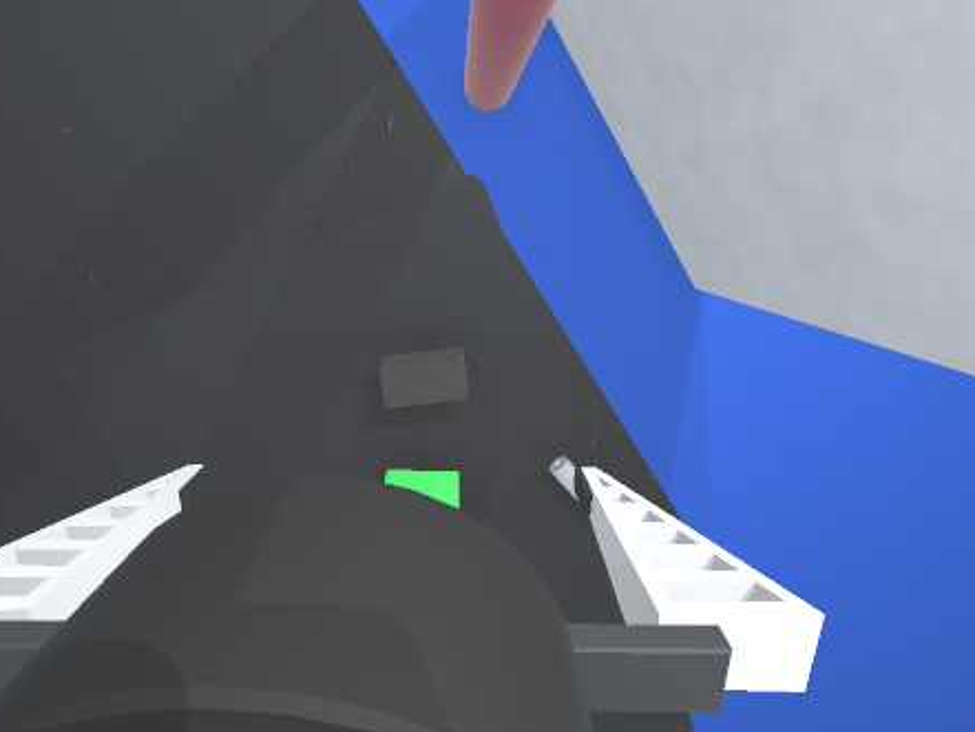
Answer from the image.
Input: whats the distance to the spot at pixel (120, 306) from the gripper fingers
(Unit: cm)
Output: 36.5
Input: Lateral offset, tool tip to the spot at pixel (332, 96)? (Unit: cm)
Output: left: 7.4
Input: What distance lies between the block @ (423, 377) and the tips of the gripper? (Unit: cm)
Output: 23.5
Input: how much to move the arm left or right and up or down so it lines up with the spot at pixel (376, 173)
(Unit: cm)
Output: left: 4.5, up: 10.0
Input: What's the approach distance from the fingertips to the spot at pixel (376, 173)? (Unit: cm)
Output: 26.9
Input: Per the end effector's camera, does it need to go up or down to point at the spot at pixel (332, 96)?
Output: up
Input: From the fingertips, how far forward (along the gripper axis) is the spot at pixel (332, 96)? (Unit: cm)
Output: 26.9
